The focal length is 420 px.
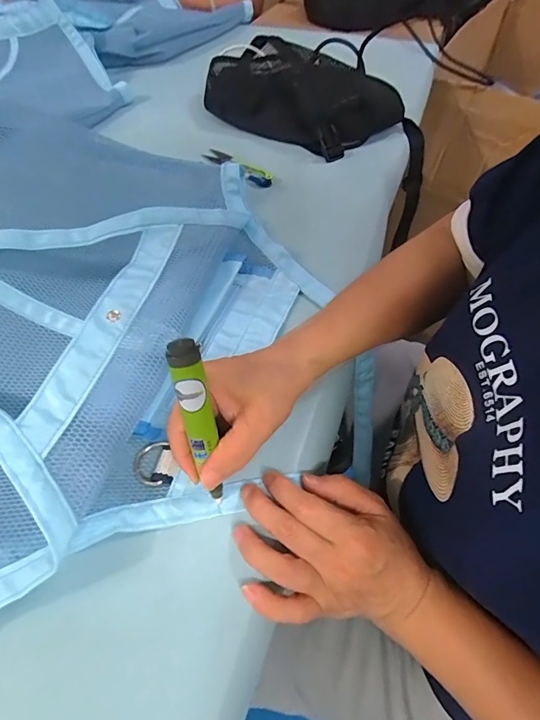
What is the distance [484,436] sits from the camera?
240mm

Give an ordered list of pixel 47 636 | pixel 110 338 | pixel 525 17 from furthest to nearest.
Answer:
1. pixel 525 17
2. pixel 110 338
3. pixel 47 636

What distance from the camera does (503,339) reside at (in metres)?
0.244

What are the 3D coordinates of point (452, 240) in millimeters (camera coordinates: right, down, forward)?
(149, -97, 341)

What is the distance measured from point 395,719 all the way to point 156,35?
957mm

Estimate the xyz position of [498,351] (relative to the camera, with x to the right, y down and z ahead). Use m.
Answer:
(0.134, -0.005, 0.246)

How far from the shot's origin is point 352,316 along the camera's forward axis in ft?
1.026

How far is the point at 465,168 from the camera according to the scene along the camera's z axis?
822 mm

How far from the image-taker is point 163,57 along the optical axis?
715mm

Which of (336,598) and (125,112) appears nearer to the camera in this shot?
(336,598)

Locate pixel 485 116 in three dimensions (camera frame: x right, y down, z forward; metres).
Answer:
(0.383, -0.434, 0.745)

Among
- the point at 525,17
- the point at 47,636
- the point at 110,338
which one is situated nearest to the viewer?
the point at 47,636

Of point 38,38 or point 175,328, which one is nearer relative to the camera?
point 175,328

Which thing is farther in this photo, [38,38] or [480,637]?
[38,38]

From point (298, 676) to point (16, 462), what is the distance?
0.300 m

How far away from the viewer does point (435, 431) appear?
0.933 ft

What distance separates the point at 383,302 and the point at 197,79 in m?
0.642

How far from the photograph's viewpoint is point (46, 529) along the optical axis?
9.44 inches

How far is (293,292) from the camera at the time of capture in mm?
395

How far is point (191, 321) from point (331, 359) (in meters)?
0.131

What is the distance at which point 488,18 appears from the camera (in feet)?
3.313

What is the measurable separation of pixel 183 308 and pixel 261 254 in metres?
0.110

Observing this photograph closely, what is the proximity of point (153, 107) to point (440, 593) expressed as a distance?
718 mm
